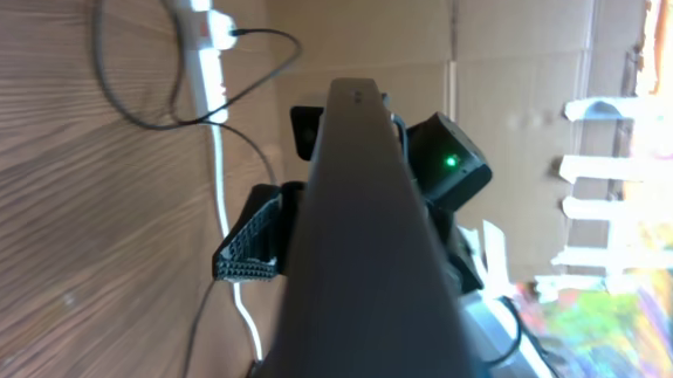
please estimate depth for the point at (647,256)
[inches] Tell me briefly.

About 40.4 inches from the camera.

Tell me: the point at (564,222) or the point at (221,31), which is nearer the camera? Answer in a sentence.

That's the point at (221,31).

Work out how far the point at (258,330) is from the camera's viewpoint. [inches] Answer in a sentence.

The camera is 29.7 inches from the point at (258,330).

How far does the point at (182,322) lie from the point of view of this shot (inches)? Tell me briefly.

Maybe 18.9 inches.

Depth comparison between the point at (149,73) and the point at (623,370): which is farther? Answer in a sentence.

The point at (623,370) is the more distant one.

